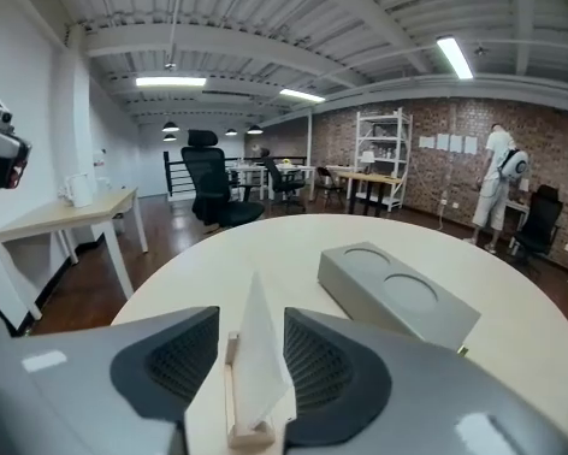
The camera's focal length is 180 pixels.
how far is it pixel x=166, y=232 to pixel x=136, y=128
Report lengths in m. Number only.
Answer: 5.37
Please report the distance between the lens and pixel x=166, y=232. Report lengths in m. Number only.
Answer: 2.22
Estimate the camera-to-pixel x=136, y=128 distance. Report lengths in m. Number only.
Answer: 4.48
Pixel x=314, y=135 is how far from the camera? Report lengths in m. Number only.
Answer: 5.42
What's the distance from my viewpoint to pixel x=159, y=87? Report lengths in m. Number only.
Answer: 2.95
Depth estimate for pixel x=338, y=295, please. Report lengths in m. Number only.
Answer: 0.29
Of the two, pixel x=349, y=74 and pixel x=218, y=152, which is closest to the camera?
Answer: pixel x=218, y=152
